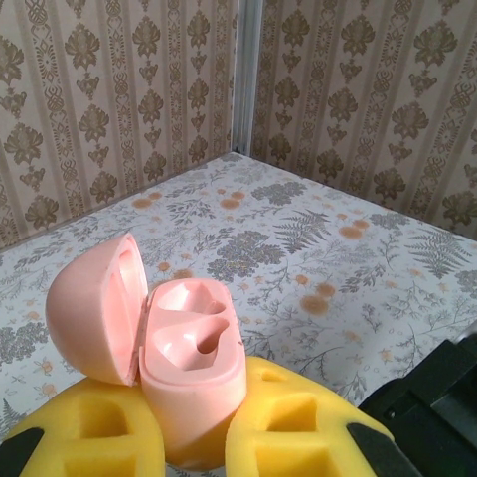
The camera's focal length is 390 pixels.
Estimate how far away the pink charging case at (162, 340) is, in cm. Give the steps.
Actual size ≈ 4.3 cm
Opposite edges: (78, 256), (234, 412)
Size in the image = sqrt((234 - 78)^2 + (412 - 256)^2) = 221 px
Depth = focal length * actual size / size in the image = 390 * 4.3 / 221 = 7.6 cm
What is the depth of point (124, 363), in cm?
6.8
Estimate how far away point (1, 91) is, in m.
0.605
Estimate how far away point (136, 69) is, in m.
0.759
